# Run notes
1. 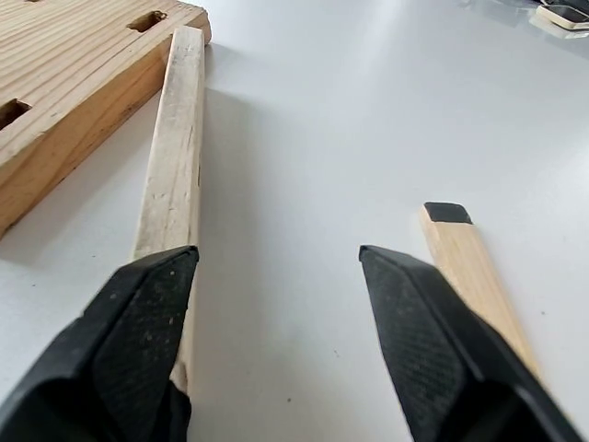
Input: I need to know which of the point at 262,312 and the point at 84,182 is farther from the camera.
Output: The point at 84,182 is further.
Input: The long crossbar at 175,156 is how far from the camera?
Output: About 12.9 centimeters from the camera.
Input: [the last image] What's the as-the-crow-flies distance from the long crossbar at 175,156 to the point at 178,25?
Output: My estimate is 13.4 centimeters.
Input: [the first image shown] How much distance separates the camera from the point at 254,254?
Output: Approximately 13.1 centimeters.
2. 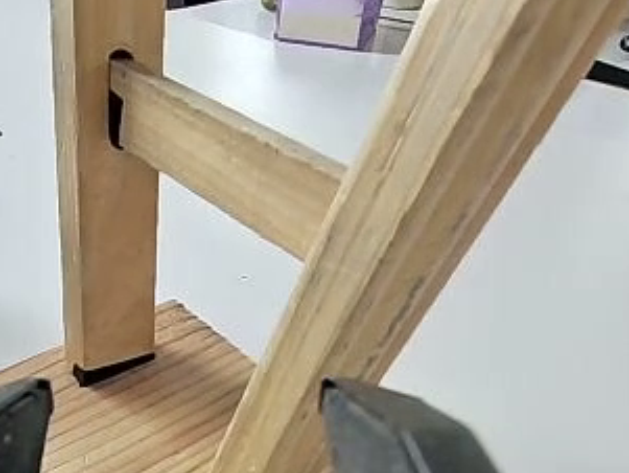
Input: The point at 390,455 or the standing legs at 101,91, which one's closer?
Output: The point at 390,455 sits closer.
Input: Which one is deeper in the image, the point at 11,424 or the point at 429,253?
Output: I'd go with the point at 429,253.
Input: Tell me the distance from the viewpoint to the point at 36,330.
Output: Maybe 28.3 centimeters.
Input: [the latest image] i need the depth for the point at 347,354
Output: Approximately 14.3 centimeters.
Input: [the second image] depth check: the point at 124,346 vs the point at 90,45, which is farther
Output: The point at 124,346 is the farther one.
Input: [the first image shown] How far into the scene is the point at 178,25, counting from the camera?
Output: Close to 19.7 centimeters.
